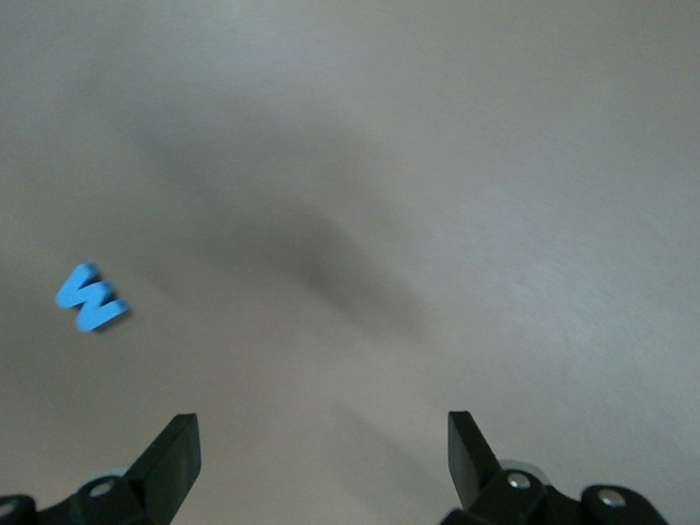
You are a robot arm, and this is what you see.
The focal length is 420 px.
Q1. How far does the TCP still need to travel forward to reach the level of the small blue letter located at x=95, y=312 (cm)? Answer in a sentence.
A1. The small blue letter located at x=95, y=312 lies ahead of the gripper tips, along the gripper axis, by 10.2 cm.

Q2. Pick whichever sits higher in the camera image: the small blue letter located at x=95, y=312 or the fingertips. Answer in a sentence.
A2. The small blue letter located at x=95, y=312 is higher in the camera image.

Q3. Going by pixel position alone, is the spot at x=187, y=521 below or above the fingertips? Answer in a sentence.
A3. In the image, the spot at x=187, y=521 is below the fingertips.

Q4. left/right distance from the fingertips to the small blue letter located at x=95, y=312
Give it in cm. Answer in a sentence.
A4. The side-to-side move that centers the gripper on the small blue letter located at x=95, y=312 is 14.8 cm to the left.

